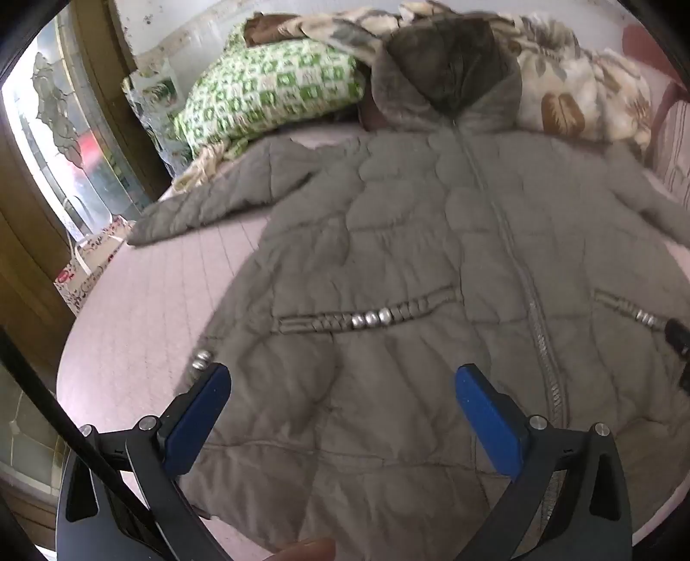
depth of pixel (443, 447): 5.1 inches
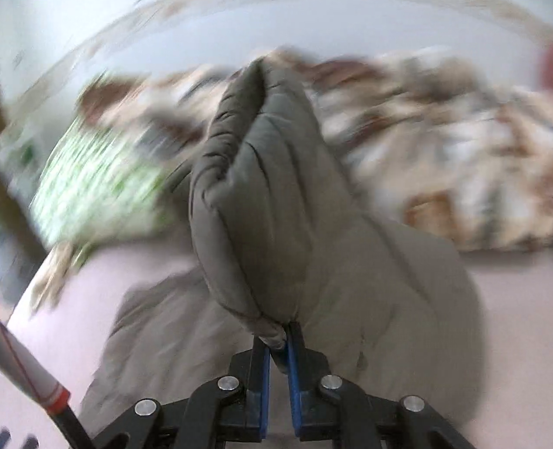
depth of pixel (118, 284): 21.7 inches
